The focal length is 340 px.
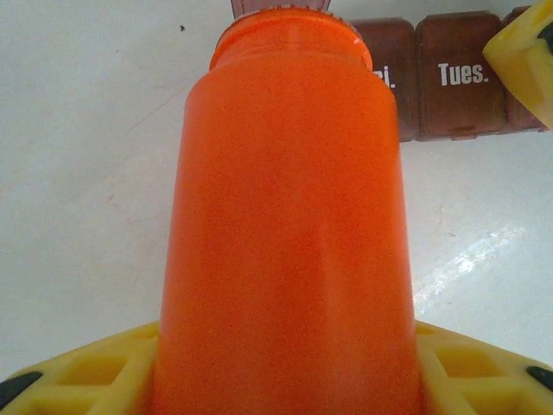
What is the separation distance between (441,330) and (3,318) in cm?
15.4

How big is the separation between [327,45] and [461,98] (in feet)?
0.180

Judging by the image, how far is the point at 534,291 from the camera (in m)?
0.137

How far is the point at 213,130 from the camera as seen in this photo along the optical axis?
6.9 centimetres

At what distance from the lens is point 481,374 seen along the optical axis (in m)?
0.066

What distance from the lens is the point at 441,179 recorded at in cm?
13.2

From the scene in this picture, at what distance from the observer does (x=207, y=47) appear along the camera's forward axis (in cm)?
12.6

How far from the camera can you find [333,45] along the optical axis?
7.6 cm

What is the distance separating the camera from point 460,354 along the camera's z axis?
0.069m

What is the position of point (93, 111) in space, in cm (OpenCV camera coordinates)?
(-6.8, -3.5, 12.6)

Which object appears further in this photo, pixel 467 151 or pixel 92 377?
pixel 467 151

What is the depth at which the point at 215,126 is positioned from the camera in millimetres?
69

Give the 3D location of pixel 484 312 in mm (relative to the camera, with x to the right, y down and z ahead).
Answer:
(85, 43, 137)

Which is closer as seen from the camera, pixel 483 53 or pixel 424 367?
pixel 424 367

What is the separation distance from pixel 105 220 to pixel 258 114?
0.092 metres

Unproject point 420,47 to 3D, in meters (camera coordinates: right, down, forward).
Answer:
(0.045, -0.050, 0.106)

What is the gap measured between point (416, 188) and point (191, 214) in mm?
97

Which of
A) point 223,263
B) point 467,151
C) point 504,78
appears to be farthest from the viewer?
point 467,151

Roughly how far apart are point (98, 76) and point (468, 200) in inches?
5.89

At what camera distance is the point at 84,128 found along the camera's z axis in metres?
0.126

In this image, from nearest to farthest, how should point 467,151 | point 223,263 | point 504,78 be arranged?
1. point 223,263
2. point 504,78
3. point 467,151

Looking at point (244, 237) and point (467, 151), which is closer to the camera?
point (244, 237)
